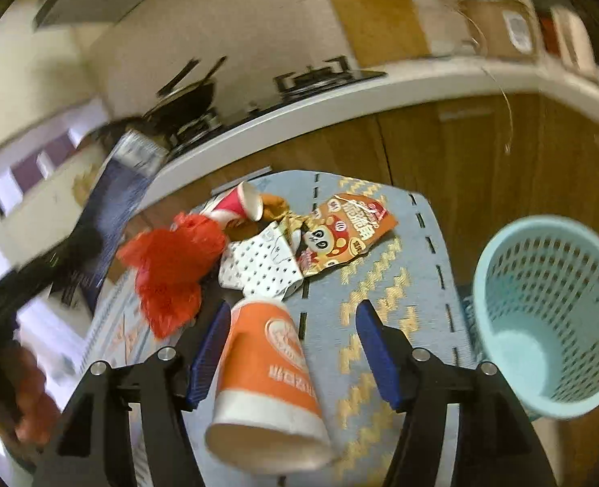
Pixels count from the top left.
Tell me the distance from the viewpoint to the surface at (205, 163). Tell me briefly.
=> The surface at (205, 163) sits about 458 mm away.
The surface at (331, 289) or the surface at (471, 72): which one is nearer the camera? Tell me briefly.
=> The surface at (331, 289) sits closer.
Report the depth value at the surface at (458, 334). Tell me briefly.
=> I'd estimate 158 mm.
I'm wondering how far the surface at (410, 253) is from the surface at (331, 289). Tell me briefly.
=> Around 82 mm, point to point.
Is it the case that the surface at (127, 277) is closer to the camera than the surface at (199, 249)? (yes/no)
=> no
